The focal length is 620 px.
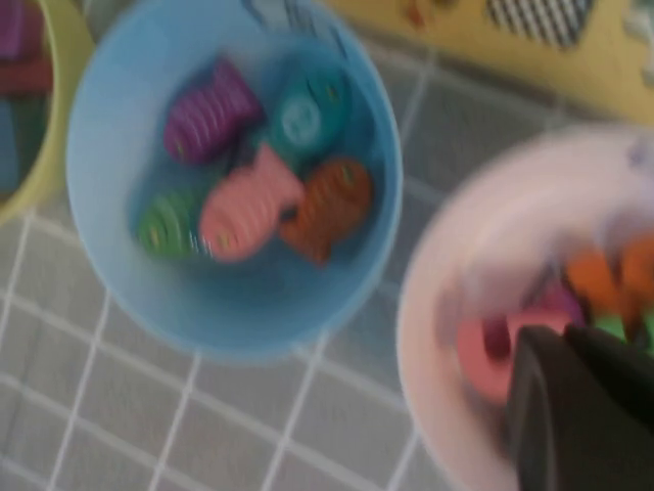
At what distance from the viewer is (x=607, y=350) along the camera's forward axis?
100 mm

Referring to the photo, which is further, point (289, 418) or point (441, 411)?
point (289, 418)

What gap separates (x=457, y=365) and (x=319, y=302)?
0.057 metres

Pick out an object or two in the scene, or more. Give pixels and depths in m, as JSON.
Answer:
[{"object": "lavender bowl", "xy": [439, 308], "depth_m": 0.231}]

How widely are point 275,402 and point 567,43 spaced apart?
0.180 meters

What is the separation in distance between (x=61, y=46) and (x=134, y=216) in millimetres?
66

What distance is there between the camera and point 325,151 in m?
0.237

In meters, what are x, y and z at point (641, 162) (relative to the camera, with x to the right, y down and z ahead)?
(0.100, -0.028, 0.193)

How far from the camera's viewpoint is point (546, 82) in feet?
0.726

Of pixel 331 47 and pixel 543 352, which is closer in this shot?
pixel 543 352

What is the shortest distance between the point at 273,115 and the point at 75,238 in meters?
0.111

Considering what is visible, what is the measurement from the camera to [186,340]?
221 mm

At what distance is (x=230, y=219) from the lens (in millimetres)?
217

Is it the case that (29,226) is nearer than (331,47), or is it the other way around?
(331,47)

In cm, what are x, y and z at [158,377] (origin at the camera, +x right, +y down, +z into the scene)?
(-7.2, 5.7, 28.0)

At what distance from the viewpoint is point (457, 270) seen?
0.764 feet

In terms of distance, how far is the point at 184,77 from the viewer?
245 millimetres

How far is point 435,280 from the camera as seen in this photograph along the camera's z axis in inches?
8.71
